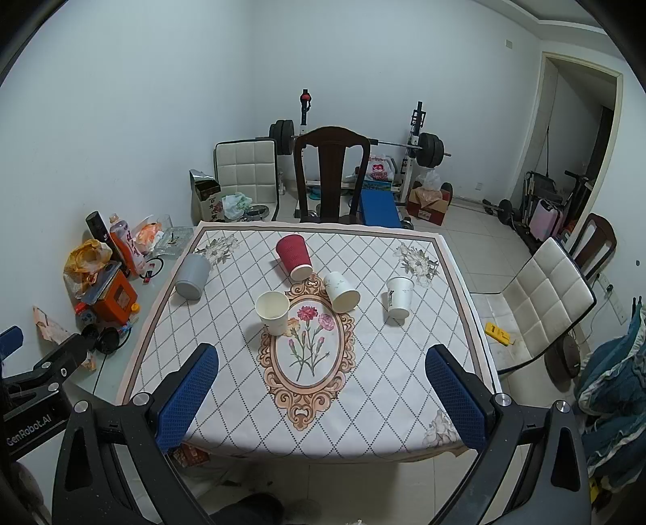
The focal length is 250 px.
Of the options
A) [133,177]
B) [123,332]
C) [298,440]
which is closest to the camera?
[298,440]

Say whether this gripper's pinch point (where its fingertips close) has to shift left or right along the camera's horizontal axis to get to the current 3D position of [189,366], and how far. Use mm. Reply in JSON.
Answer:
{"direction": "left", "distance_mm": 56}

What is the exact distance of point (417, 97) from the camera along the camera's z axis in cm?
177.7

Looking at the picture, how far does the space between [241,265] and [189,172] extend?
31.77 inches

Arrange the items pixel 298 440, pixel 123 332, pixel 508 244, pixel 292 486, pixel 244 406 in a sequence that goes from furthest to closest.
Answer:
pixel 508 244, pixel 292 486, pixel 123 332, pixel 244 406, pixel 298 440

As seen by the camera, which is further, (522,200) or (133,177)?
(522,200)

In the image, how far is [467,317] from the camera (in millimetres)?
593

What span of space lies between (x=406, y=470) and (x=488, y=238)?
223.7 cm

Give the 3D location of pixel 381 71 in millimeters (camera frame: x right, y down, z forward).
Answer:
(541, -1817, 1631)

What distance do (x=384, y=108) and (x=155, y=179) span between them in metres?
2.032

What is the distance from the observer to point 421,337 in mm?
556

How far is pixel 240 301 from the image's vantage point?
618 millimetres

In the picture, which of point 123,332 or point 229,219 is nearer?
point 123,332

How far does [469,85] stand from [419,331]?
2.540 metres

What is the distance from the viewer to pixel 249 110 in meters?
1.804

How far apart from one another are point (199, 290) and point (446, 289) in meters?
0.685

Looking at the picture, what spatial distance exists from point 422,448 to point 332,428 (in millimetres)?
191

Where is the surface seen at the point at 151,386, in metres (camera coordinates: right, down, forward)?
(-0.389, 0.257, 0.431)

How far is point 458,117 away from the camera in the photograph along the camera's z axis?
1860 millimetres

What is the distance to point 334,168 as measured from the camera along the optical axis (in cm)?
129.5

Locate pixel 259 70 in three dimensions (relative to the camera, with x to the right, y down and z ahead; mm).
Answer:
(-554, -1841, 1634)

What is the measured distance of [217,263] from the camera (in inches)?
28.10

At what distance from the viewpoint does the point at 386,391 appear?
0.465 meters

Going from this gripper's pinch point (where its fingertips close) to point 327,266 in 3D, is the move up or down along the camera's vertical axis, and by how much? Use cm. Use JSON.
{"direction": "up", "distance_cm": 5.9}

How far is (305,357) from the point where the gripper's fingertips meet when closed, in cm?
41.8

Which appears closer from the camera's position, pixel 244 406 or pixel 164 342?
pixel 244 406

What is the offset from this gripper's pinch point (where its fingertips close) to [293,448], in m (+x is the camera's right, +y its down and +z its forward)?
(-0.052, 0.287, 0.250)
